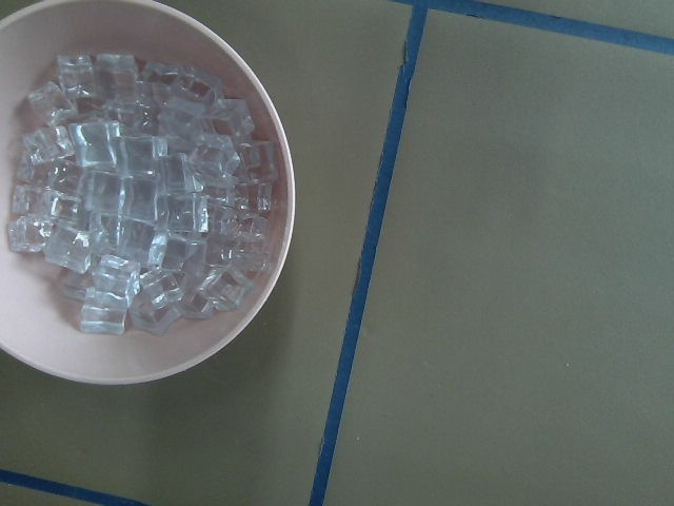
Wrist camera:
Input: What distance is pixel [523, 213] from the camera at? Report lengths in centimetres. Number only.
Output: 33.7
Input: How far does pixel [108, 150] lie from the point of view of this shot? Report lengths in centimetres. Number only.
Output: 29.5
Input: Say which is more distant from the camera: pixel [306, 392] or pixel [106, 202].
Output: pixel [306, 392]
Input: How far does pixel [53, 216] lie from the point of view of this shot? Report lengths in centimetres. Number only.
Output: 30.6
